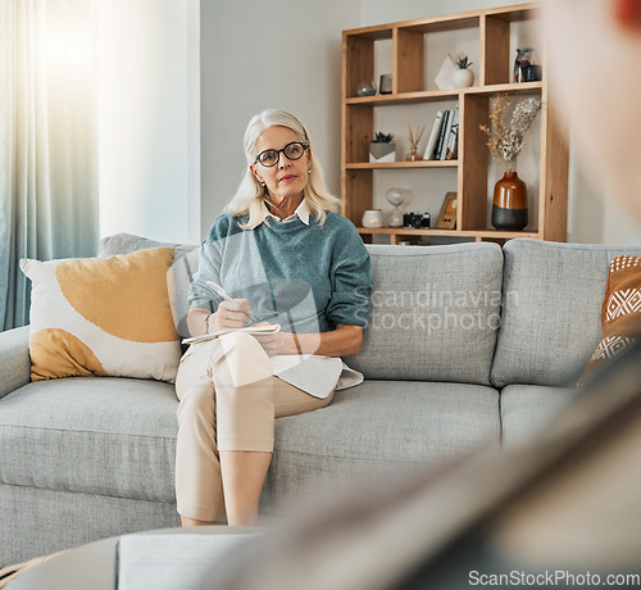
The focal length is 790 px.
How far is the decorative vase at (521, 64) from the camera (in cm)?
394.5
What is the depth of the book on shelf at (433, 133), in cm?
431.2
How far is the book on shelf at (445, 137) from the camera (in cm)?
426.2
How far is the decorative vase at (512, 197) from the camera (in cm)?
402.0
